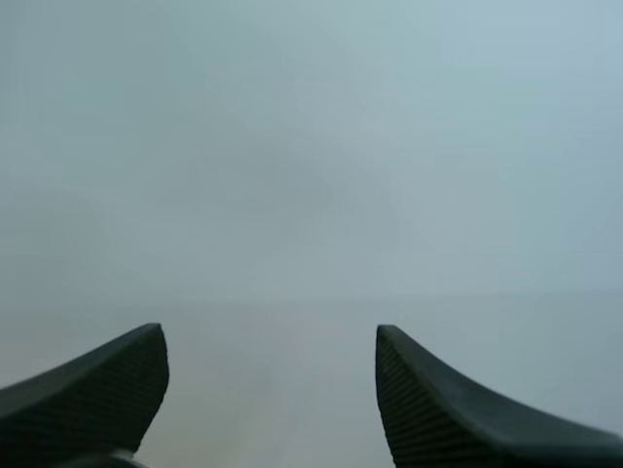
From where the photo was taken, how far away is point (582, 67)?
8.18 inches

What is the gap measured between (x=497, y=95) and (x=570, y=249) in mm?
111

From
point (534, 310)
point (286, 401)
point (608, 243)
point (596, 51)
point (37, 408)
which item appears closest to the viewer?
point (37, 408)

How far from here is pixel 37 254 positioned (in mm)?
309

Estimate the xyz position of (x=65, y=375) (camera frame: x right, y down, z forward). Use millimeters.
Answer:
(-51, 28, 77)

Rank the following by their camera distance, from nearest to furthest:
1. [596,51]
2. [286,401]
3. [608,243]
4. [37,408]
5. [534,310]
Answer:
[37,408] < [596,51] < [608,243] < [534,310] < [286,401]

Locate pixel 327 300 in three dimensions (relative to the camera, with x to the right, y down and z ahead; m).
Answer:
(0.010, 0.047, 0.285)

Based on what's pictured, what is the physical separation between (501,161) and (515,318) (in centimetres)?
11.5

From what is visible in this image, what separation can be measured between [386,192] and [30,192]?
26.4cm

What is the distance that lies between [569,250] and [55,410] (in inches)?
10.90

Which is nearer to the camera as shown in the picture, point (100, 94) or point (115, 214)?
point (100, 94)

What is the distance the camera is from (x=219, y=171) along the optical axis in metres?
0.252

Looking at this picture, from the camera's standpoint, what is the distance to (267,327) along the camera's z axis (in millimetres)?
305

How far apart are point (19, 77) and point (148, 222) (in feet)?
0.397

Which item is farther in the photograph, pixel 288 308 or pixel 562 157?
pixel 288 308

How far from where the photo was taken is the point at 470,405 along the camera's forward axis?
0.215 ft

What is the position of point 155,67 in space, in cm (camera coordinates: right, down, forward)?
(-9.8, -10.5, 23.2)

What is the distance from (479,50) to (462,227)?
10.6 cm

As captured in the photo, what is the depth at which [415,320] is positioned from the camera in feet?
0.921

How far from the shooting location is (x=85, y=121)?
0.250 meters

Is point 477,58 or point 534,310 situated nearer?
point 477,58

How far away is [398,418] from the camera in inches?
3.55

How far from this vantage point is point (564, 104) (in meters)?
0.215
